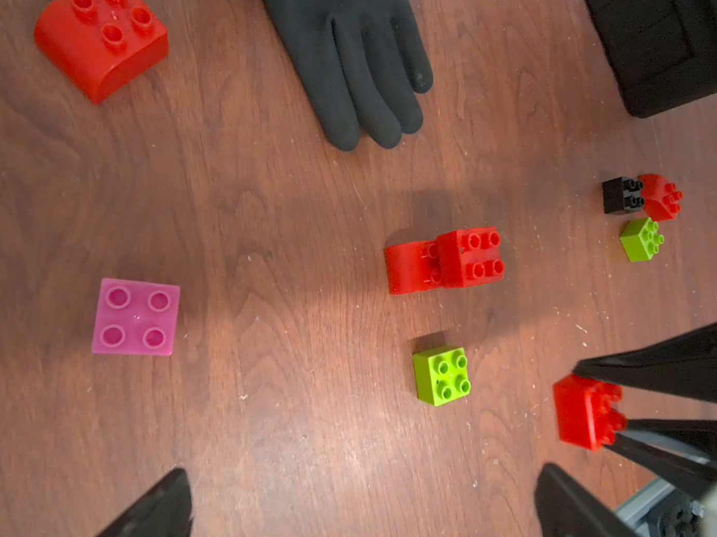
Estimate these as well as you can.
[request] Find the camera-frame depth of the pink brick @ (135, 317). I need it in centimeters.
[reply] About 16.5cm
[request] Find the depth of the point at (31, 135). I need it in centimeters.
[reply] About 16.9cm
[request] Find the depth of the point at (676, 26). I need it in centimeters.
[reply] About 33.5cm
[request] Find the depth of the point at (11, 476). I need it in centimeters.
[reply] About 15.9cm
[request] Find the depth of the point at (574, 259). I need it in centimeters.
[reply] About 34.1cm
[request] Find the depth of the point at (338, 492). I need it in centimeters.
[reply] About 22.1cm
